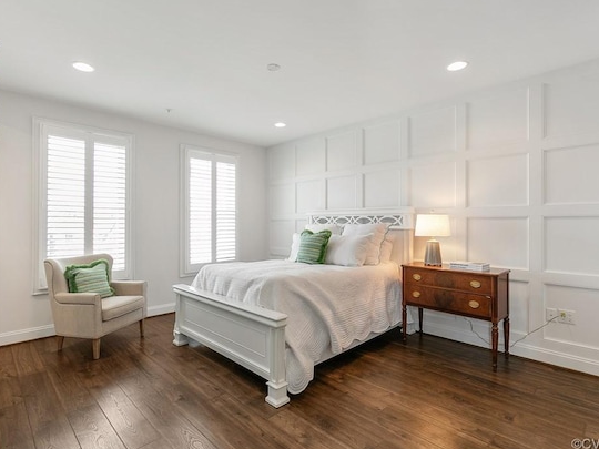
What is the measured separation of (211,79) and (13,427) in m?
3.00

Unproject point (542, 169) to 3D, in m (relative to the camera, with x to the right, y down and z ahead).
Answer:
(2.20, -0.50, 3.08)

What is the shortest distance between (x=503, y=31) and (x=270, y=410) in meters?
3.11

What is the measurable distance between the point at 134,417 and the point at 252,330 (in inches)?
36.8

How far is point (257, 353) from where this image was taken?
2511 millimetres

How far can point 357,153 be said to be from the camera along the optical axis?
4.46 metres

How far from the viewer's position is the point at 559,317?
3.03m

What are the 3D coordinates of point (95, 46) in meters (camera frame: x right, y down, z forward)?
(-1.57, -1.38, 2.46)

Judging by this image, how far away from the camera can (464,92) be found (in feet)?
11.5

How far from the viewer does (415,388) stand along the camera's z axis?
2555 mm

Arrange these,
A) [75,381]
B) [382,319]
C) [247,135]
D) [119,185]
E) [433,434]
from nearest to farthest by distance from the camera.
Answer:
[433,434] → [75,381] → [382,319] → [119,185] → [247,135]

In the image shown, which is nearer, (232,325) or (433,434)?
(433,434)

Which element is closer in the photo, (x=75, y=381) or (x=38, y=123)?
(x=75, y=381)

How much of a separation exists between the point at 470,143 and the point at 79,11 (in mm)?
3565

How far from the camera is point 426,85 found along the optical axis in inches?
131

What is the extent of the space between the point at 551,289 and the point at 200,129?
448 centimetres

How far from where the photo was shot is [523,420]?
217 centimetres

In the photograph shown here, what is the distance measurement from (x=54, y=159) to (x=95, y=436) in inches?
118

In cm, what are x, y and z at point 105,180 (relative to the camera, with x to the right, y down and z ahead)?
(-239, -55, 395)

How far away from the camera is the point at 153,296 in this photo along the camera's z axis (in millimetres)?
4406

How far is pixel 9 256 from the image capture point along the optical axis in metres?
3.30

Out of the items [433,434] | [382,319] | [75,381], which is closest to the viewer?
[433,434]

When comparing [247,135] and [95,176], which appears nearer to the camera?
[95,176]
